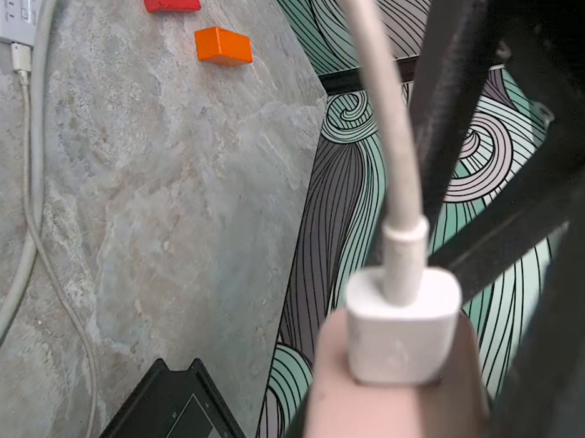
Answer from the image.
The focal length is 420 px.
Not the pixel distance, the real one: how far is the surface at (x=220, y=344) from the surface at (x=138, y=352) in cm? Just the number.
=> 10.4
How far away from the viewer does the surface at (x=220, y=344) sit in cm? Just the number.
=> 48.8
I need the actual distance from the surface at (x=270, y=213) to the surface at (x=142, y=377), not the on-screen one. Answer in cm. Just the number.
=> 23.8
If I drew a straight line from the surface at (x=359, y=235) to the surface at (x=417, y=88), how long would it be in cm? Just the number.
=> 56.6
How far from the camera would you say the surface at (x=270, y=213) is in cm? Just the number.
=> 58.1
